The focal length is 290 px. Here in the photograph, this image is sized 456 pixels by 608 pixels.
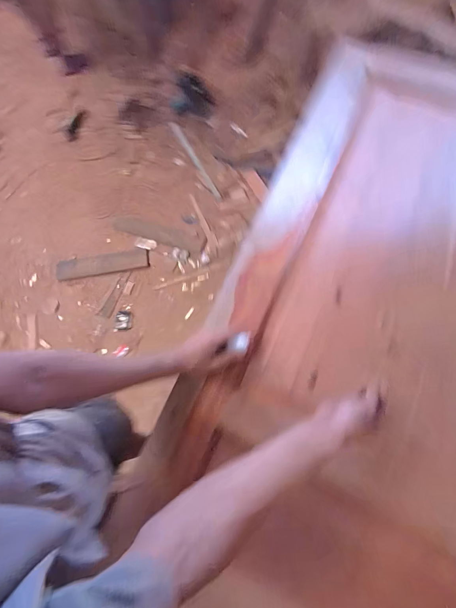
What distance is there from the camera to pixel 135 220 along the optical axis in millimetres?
1813

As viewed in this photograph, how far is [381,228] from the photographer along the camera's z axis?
0.659 meters

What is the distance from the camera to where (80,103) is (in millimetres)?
2112

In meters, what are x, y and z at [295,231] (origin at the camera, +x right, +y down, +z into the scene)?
(0.145, -0.157, 0.625)

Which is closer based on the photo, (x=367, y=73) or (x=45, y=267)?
(x=367, y=73)

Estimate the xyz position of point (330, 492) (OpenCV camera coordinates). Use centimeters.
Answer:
(17.5, 32.0, 48.9)

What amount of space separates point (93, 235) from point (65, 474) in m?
1.627

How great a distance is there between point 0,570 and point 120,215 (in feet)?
6.075

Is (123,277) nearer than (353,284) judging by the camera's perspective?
No

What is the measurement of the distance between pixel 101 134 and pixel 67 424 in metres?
2.099

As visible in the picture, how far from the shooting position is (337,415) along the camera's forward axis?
41.8 cm

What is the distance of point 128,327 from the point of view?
5.094 feet

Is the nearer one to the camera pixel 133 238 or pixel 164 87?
pixel 133 238

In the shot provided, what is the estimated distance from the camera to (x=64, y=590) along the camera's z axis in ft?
0.745

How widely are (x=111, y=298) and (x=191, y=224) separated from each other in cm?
64.1

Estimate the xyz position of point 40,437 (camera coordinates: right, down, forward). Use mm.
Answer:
(-309, 219, 481)

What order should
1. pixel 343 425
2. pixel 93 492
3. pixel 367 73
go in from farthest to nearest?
pixel 367 73, pixel 93 492, pixel 343 425

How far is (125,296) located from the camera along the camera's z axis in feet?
5.343

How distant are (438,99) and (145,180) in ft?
5.348

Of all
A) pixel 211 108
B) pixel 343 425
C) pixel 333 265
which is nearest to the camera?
pixel 343 425

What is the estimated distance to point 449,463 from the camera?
46.2cm

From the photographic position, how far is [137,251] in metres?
1.685

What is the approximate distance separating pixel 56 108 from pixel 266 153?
5.436 ft
